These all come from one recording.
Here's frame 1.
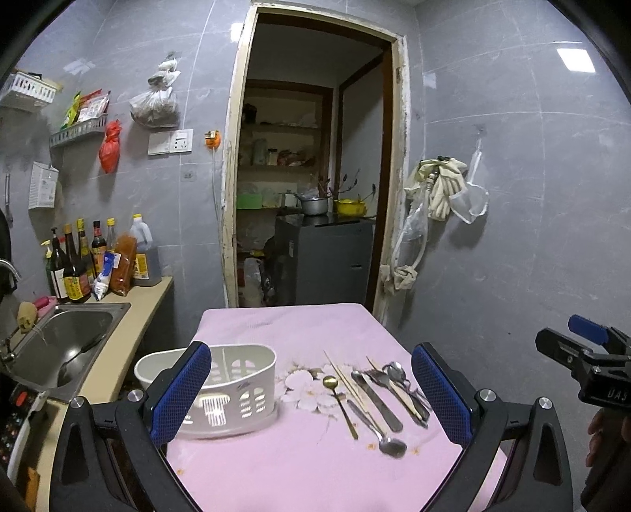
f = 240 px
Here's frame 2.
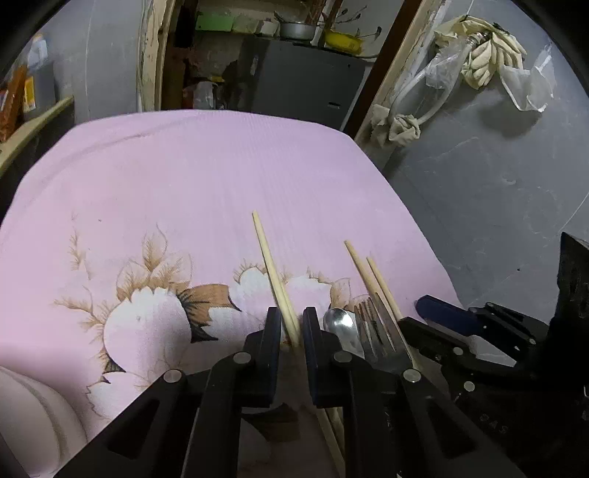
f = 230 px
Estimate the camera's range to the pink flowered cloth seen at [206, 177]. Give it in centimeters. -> 17.1 cm
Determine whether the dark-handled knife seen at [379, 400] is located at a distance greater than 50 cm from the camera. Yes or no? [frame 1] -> no
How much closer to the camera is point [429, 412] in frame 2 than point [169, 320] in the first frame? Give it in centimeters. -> 81.5 cm
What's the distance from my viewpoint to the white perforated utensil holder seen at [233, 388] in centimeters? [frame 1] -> 25.4 cm
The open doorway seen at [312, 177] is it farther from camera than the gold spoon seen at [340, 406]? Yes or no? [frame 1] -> yes
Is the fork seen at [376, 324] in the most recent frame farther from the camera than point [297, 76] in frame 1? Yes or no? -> no
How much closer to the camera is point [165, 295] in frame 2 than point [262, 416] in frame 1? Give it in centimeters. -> 19.9 cm
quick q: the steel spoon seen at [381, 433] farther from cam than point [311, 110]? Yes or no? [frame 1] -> no
